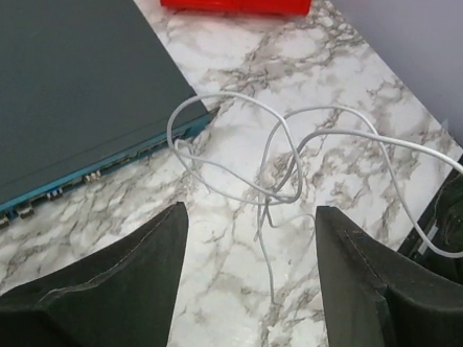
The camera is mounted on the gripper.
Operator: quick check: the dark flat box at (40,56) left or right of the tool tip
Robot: Left.
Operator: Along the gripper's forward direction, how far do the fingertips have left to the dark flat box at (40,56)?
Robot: 288 millimetres.
